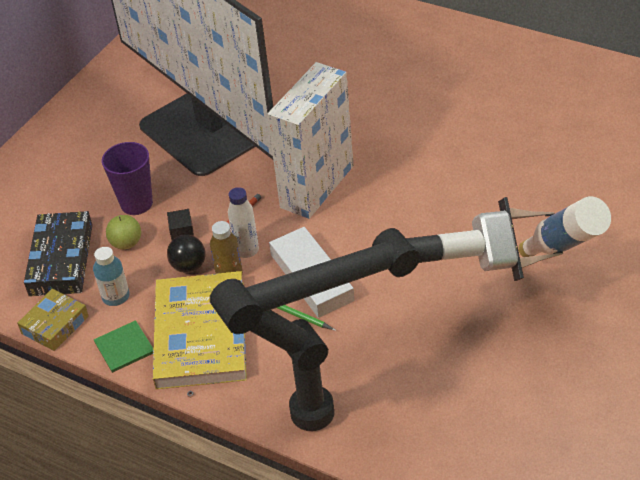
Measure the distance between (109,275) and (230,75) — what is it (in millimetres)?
412

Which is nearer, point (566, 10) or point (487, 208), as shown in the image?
point (487, 208)

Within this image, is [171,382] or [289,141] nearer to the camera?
[171,382]

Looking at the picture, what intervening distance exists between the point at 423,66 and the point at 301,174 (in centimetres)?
48.8

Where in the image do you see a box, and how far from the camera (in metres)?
(58, 253), 2.197 metres

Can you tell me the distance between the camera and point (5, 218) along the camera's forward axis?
7.622 feet

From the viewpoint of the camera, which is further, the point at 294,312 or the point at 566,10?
the point at 566,10

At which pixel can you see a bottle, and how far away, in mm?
(225, 249), 2111 mm

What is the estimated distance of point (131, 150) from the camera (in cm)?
227.9

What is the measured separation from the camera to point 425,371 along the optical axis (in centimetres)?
200.4

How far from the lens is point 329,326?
6.803 feet

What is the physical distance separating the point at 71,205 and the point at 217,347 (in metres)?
0.482

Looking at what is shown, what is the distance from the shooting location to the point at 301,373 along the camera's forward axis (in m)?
1.858

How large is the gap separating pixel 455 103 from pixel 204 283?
65.4 cm

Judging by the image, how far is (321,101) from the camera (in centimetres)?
214.7

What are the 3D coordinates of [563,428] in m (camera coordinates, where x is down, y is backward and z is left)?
(0.285, -1.909, -0.368)

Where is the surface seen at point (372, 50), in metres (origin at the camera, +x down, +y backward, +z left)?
(-0.389, -2.591, -0.108)

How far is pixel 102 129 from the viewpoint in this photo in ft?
8.135

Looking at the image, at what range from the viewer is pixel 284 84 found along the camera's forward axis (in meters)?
2.535
